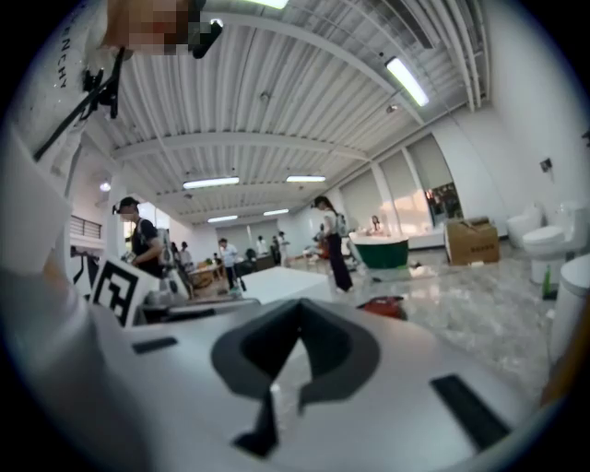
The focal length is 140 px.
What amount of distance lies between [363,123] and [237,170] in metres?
3.097

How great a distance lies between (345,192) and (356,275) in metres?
3.285

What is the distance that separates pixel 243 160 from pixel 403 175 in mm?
4028

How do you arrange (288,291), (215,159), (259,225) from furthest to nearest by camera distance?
(259,225), (215,159), (288,291)

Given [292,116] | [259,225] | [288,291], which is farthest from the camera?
[259,225]

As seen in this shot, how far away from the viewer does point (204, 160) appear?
8.002 ft

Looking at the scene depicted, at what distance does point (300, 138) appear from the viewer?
254.5 centimetres

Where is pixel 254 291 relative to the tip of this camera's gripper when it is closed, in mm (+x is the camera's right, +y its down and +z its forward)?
(-416, 532, 1151)

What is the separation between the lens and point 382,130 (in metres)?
2.486

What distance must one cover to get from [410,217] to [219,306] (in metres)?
4.218

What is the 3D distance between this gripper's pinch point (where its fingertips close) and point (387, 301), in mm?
948

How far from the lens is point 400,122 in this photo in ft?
7.080

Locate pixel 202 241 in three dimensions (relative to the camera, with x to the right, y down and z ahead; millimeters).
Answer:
(-4144, 398, 5290)

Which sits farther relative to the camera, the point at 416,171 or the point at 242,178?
the point at 242,178

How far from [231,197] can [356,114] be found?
14.211 feet

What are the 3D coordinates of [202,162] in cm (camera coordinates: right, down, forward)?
(-208.3, -150.5, 247.6)

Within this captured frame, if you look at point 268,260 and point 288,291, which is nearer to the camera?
point 288,291

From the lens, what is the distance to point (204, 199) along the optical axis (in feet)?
13.386

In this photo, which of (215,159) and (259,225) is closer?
(215,159)

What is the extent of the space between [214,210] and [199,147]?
337.6 centimetres

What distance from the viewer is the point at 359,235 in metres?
4.193

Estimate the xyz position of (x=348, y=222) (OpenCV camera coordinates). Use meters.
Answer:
(1.892, -0.346, 4.991)

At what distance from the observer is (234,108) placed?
60.84 inches

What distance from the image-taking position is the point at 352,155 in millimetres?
3167

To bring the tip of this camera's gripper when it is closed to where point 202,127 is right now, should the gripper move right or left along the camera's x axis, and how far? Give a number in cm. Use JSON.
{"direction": "left", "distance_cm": 155.4}

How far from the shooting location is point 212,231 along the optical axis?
5.473 m

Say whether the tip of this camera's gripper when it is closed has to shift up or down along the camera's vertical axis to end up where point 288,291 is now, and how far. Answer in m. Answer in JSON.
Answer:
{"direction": "down", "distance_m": 0.447}
